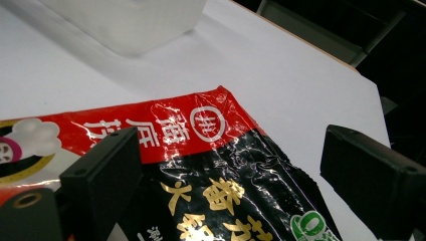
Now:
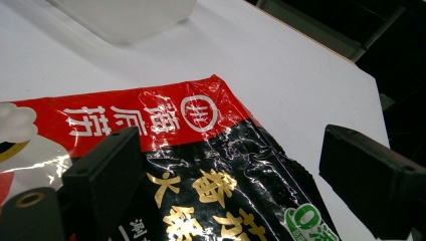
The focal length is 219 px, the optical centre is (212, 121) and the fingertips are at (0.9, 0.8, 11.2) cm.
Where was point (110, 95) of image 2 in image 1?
[124, 109]
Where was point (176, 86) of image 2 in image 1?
[185, 98]
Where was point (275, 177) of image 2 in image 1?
[281, 185]
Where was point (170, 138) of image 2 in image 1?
[181, 148]
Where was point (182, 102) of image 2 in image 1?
[191, 114]
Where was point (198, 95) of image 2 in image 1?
[206, 106]
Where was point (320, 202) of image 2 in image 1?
[324, 209]
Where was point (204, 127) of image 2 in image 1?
[212, 137]
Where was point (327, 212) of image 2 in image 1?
[331, 219]
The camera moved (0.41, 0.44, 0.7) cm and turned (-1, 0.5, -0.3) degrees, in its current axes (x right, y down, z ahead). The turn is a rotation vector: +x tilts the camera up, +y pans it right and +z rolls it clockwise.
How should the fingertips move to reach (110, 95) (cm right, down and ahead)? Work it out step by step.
In image 1: (124, 109)
Lens distortion: small
Without the rotation = (124, 109) rotated by (1, -0.5, 0.3) degrees = (122, 105)
Shift in x = 122 - 110 = 12 px
Pixels from centre = 122 - 212 = -90 px
Depth = (focal length · move right - pixels from centre · move ahead) / shift = (219 · 0.41 - (-90) · 0.7) / 12 = (89.79 - (-63)) / 12 = 152.79 / 12 = 12.7 cm
Right of the camera = (x - centre x) · depth / focal length = (110 - 212) · 12.7 / 219 = -5.9 cm
Down from the camera = (y - centre y) · depth / focal length = (95 - 121) · 12.7 / 219 = -1.5 cm
From the fingertips = (right, down, depth) - fingertips = (-5.9, -1.5, 12.7) - (0.9, 0.8, 11.2) = (-6.8, -2.3, 1.5) cm
Is that point where the fingertips would close? no
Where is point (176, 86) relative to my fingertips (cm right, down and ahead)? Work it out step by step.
In image 1: (185, 98)
Lens distortion: small
Without the rotation = (185, 98) rotated by (1, -0.5, 0.3) degrees = (183, 94)
Shift in y = 94 - 86 = 8 px, too small to triangulate
Estimated depth ≈ 14.8 cm
Right of the camera = (x - centre x) · depth / focal length = (176 - 212) · 14.8 / 219 = -2.4 cm
Down from the camera = (y - centre y) · depth / focal length = (86 - 121) · 14.8 / 219 = -2.4 cm
From the fingertips = (right, down, depth) - fingertips = (-2.4, -2.4, 14.8) - (0.9, 0.8, 11.2) = (-3.3, -3.2, 3.6) cm
Is that point where the fingertips would close? no
